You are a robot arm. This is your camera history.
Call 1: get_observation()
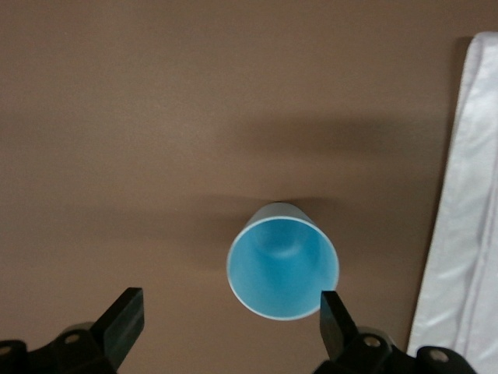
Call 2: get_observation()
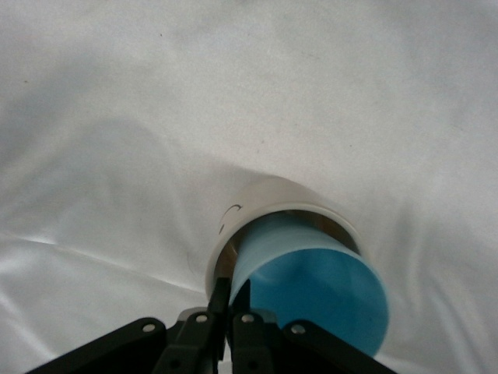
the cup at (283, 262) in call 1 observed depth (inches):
11.1
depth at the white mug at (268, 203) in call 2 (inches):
7.6
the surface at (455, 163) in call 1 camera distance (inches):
10.5
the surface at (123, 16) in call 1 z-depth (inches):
10.2
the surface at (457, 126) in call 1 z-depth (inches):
10.2
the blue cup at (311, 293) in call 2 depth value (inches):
8.2
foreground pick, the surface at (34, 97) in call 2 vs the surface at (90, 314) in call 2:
surface at (34, 97) in call 2
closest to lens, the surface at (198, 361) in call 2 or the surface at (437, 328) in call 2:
surface at (198, 361) in call 2
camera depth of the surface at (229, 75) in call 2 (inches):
8.7
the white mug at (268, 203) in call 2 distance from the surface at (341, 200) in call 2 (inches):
3.3
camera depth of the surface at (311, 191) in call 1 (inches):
11.0
